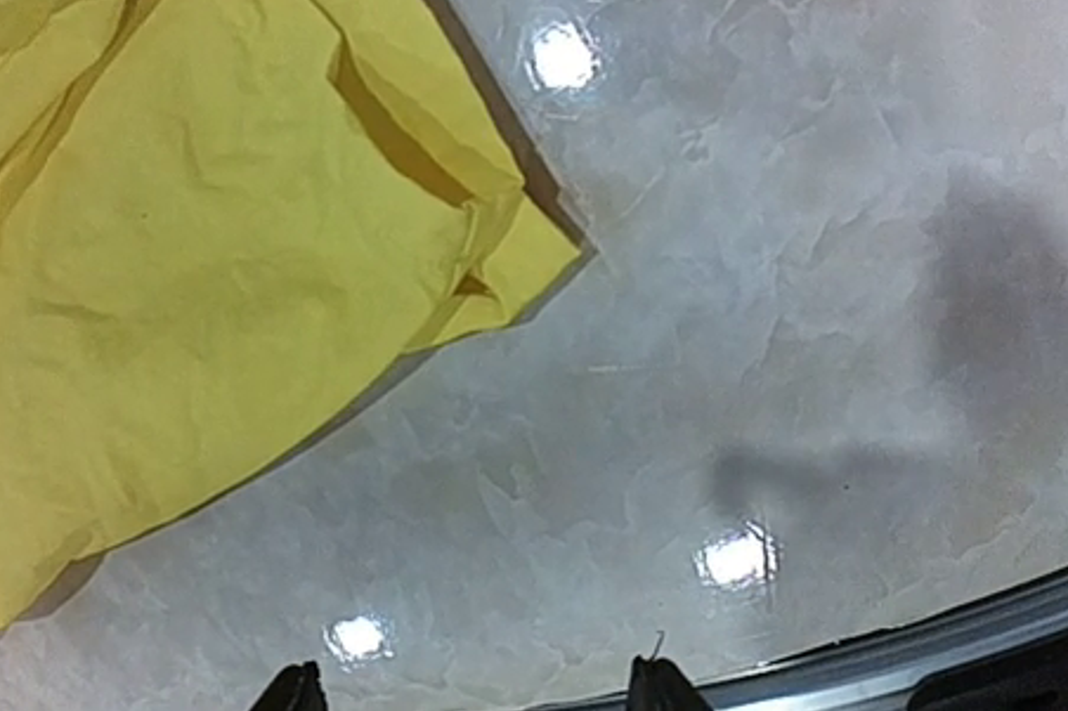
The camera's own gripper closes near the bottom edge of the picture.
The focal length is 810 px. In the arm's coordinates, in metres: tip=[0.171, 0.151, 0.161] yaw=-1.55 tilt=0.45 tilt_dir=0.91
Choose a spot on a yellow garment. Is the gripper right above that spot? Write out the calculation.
Yellow garment: at (157, 166)
Spot straight below the gripper: (654, 387)
Error right in the image ≈ -0.168 m
Error up in the image ≈ 0.070 m
Image right, in the arm's axes = (cos(yaw), sin(yaw)) = (cos(-1.55), sin(-1.55)) = (0.021, -1.000)
Image up, in the arm's axes = (-sin(yaw), cos(yaw)) = (1.000, 0.021)
Move = error right × image right + error up × image up = -0.168 × (0.021, -1.000) + 0.070 × (1.000, 0.021) = (0.066, 0.169) m
Goal = tip + move = (0.171, 0.151) + (0.066, 0.169) = (0.237, 0.320) m
Length of the move = √(0.066² + 0.169²) = 0.181 m
Lined up (within 0.02 m)? 0.181 ≥ 0.02, so no
